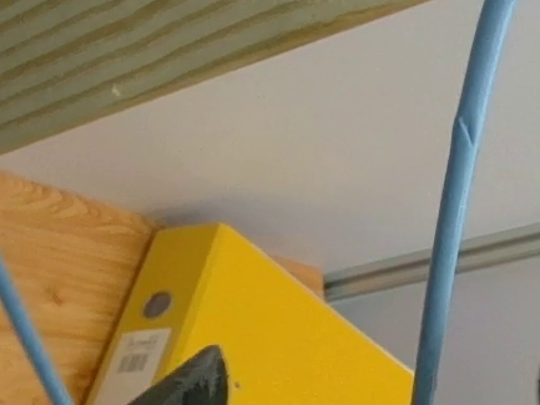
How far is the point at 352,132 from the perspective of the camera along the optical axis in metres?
0.61

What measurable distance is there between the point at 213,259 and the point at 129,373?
11.7cm

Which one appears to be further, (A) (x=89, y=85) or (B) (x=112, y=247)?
(B) (x=112, y=247)

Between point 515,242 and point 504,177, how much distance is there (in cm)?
17.8

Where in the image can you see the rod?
(137, 14)

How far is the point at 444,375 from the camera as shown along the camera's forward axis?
911 millimetres

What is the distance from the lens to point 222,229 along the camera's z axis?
2.322 feet

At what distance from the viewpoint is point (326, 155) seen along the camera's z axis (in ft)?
2.13

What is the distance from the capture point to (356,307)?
1.00 metres

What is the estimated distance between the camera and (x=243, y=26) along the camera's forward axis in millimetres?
210

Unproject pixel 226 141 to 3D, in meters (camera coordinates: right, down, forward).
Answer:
(-0.030, -0.044, 0.616)

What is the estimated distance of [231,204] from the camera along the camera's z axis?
2.431 ft

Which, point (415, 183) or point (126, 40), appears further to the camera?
point (415, 183)

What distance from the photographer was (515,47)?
50.4cm

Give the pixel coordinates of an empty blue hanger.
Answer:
[442,276]

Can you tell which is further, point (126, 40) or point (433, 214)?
point (433, 214)

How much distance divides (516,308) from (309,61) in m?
0.49

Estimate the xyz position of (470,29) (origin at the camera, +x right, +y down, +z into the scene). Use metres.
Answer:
(0.121, -0.104, 0.482)

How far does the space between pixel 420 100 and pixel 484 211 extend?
284mm
